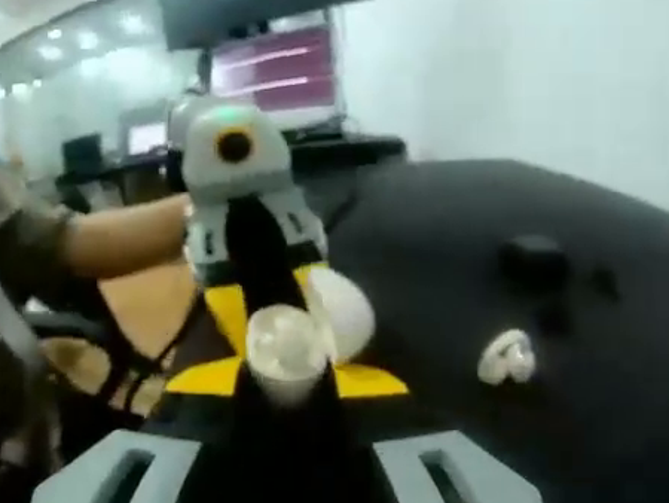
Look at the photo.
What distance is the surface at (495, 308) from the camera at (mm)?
180
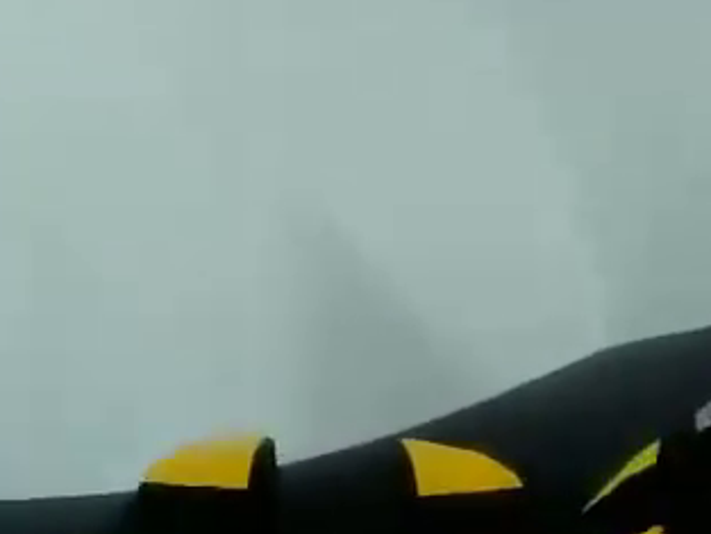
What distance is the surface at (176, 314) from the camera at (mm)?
539
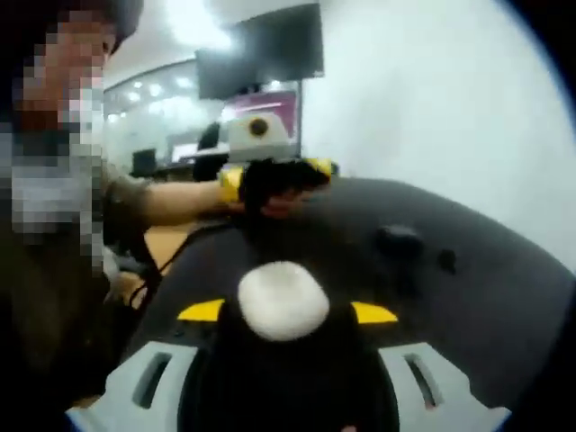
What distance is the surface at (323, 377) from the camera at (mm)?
72
